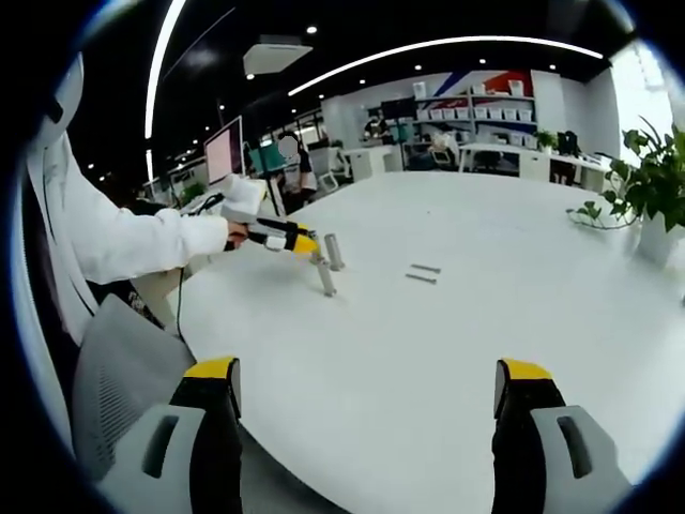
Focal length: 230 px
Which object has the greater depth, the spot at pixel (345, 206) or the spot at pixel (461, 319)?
The spot at pixel (345, 206).

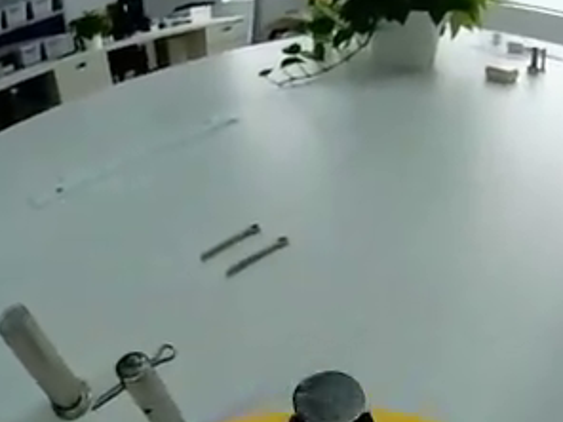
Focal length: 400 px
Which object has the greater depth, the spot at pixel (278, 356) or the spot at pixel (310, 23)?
The spot at pixel (310, 23).

